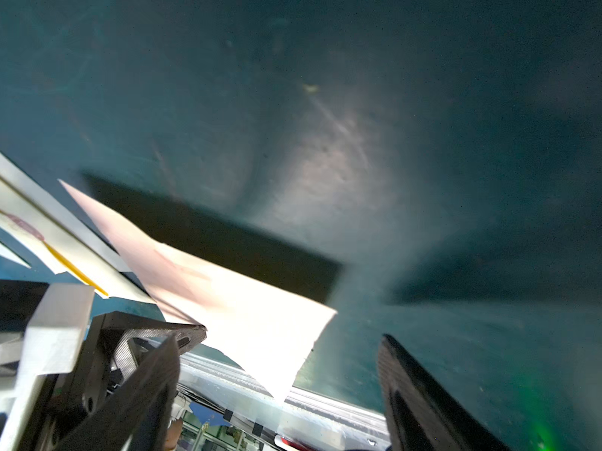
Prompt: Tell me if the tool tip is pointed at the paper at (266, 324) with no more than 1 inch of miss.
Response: no

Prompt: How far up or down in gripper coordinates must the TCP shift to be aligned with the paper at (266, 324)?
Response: down 4.6 centimetres

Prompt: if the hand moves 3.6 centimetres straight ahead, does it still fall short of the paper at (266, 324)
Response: yes

